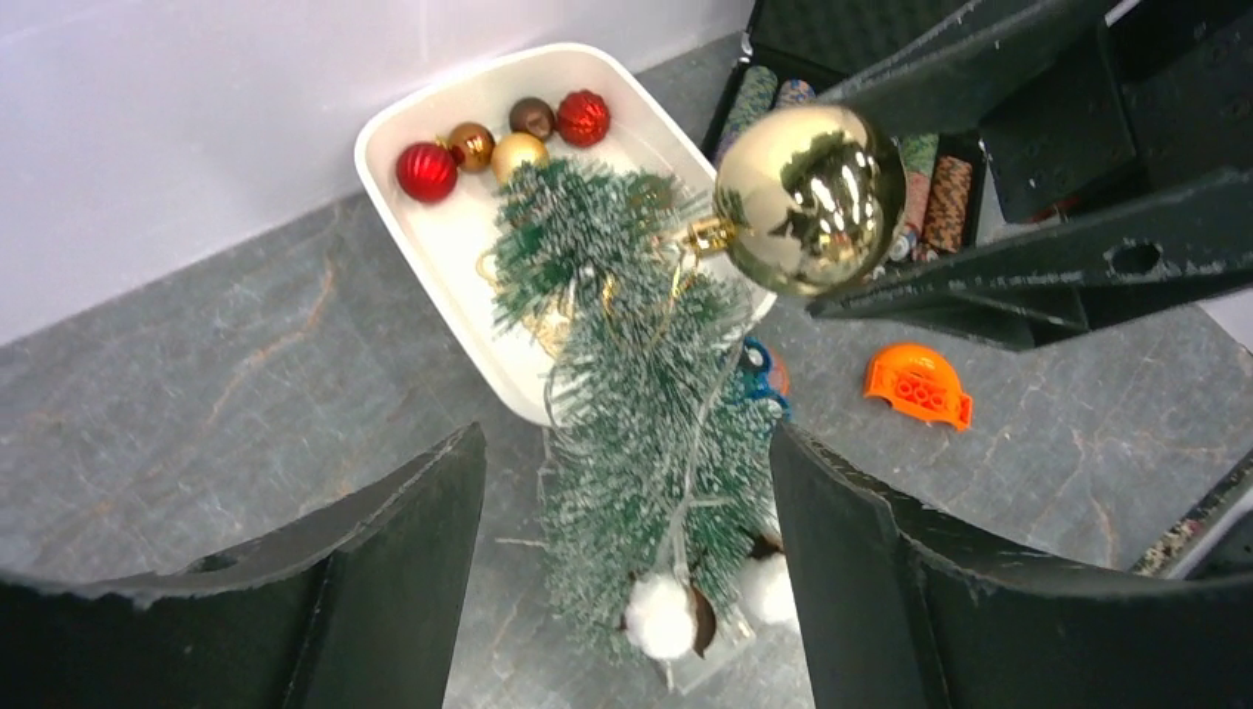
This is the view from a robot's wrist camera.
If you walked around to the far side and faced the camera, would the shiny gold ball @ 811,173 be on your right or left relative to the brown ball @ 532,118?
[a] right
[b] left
b
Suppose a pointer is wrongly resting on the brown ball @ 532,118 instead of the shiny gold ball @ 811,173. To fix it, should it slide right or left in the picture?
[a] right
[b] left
a
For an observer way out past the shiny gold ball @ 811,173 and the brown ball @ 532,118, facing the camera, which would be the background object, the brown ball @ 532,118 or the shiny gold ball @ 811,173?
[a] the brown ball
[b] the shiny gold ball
b
